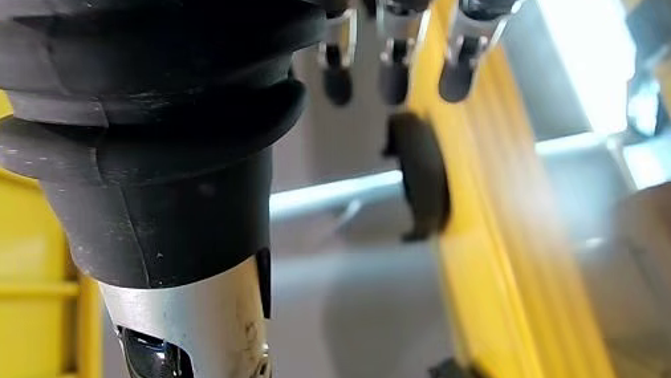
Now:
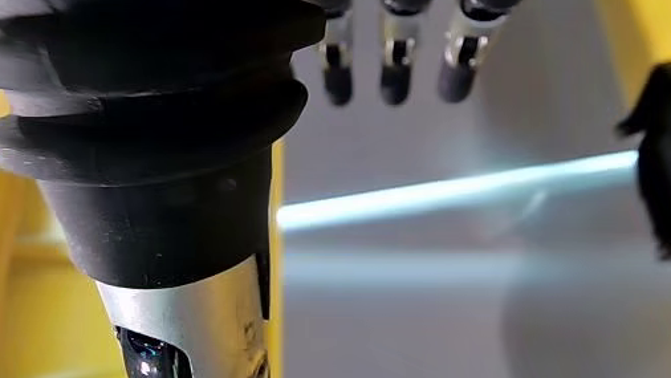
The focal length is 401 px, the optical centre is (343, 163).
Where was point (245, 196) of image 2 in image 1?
on the gripper
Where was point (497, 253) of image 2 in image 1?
[321, 254]
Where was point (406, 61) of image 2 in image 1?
on the gripper
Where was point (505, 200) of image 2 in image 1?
[329, 209]
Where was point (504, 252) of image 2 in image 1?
[327, 253]
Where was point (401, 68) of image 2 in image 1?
on the gripper
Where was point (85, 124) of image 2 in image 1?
on the gripper
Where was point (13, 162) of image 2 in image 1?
on the gripper
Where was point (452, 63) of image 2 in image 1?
on the gripper
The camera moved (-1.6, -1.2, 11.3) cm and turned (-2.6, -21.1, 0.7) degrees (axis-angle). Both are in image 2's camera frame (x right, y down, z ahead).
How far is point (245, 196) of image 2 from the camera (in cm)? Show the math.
Match in image 1: it moves with the camera, so can't triangulate
Depth by eye ≈ 7.4 cm
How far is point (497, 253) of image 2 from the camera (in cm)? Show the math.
Match in image 1: (321, 254)
Lens distortion: small
Without the rotation = (321, 254) rotated by (2.6, 21.1, -0.7) degrees = (474, 238)
Parallax in x = 474 − 497 = -23 px
Pixels from centre = 474 − 343 = 131 px
Depth = (focal length × move right − pixels from centre × move ahead) / parallax = (401 × (-1.6) − 131 × 11.3) / (-23) = (-641.6 − 1480.3) / (-23) = -2121.9 / (-23) = 92.3 cm
